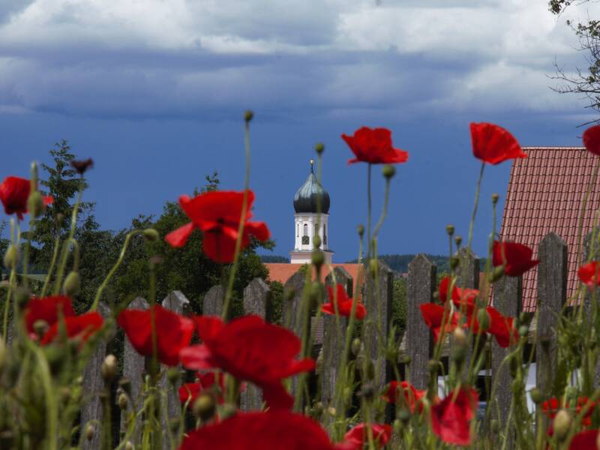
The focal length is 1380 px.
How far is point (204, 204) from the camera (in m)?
2.58
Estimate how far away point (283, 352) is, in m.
2.20
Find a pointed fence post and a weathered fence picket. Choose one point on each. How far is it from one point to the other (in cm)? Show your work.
Pointed fence post: at (549, 306), depth ≈ 429.3 cm
Weathered fence picket: at (416, 321), depth ≈ 446.4 cm
Offset across the image ≈ 40.2 cm
Depth offset = 446.4 - 429.3 = 17.1 cm
Distance = √(offset across the image² + depth offset²) = √(40.2² + 17.1²) = 43.7 cm
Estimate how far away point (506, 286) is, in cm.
435.7
